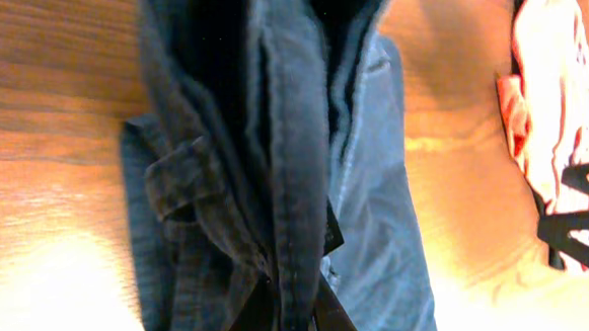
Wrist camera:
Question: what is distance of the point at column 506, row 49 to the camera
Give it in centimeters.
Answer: Approximately 46.2 cm

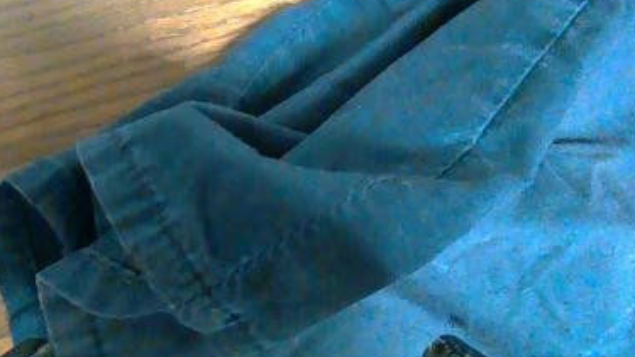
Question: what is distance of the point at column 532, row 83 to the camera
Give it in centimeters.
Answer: Approximately 17.0 cm

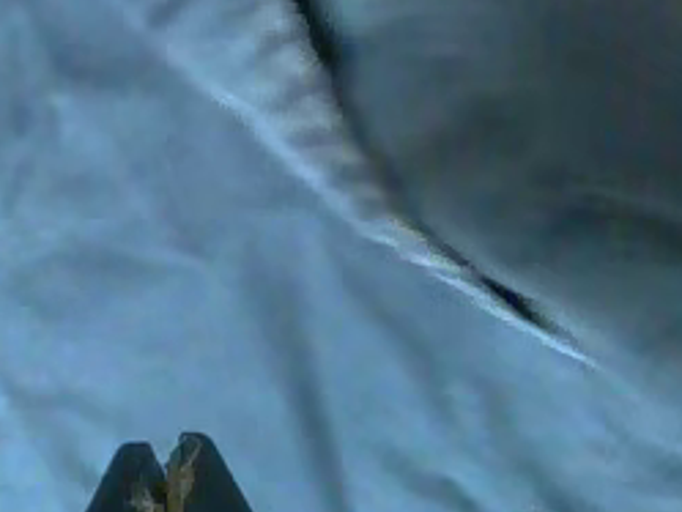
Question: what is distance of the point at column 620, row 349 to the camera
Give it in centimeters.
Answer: Approximately 18.3 cm

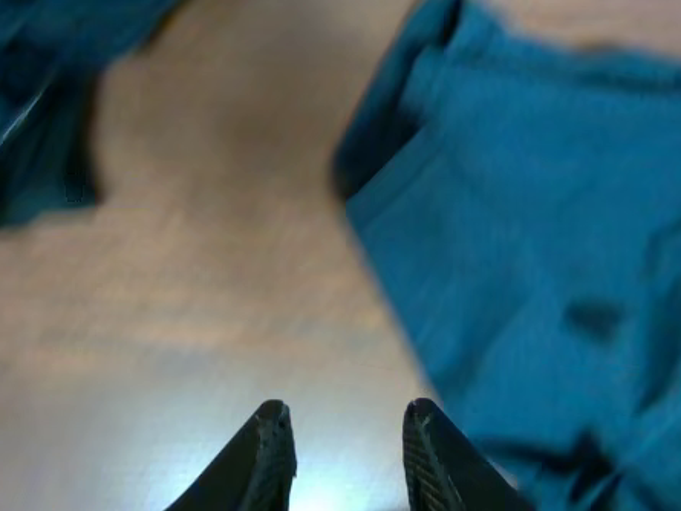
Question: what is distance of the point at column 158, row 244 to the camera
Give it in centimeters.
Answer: Approximately 22.9 cm

